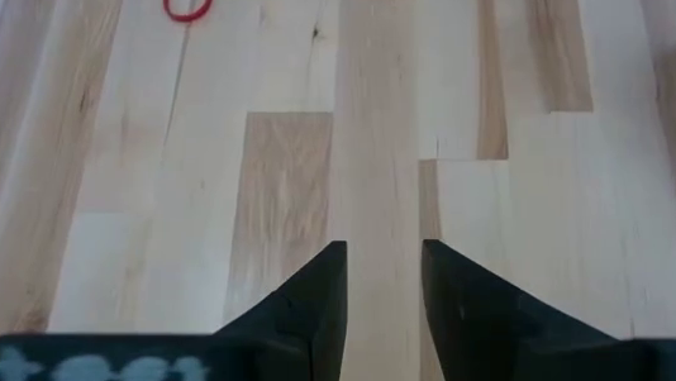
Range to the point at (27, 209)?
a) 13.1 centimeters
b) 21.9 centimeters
b
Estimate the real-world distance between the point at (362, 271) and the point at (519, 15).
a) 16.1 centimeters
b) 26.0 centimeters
a
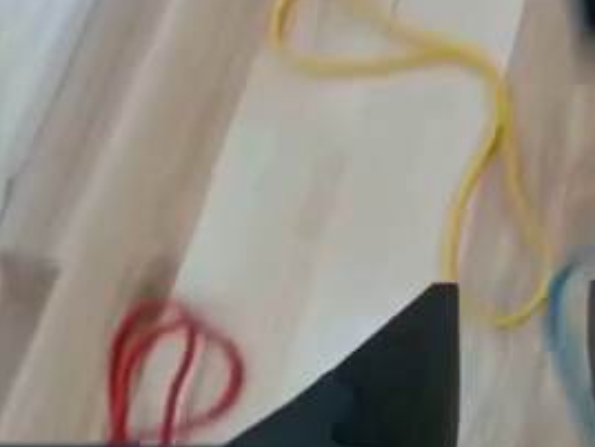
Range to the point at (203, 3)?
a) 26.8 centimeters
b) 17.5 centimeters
a
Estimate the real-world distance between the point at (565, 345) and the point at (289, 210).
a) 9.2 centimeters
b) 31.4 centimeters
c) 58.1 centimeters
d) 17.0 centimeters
a
